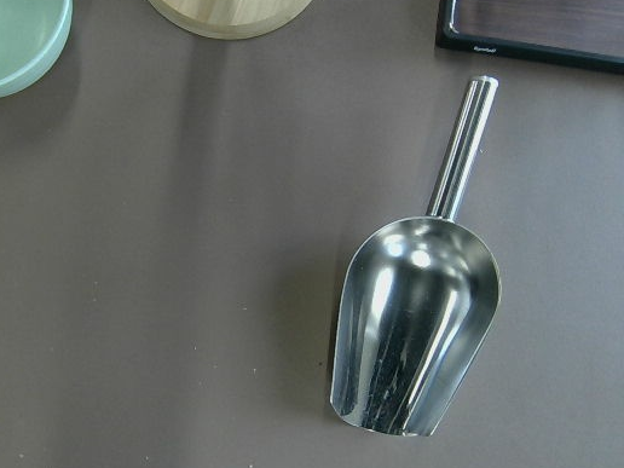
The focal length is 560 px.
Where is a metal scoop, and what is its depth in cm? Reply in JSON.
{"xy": [421, 294], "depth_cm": 36.9}
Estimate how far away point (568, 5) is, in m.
0.408
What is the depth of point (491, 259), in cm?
34.5
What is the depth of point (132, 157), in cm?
40.1
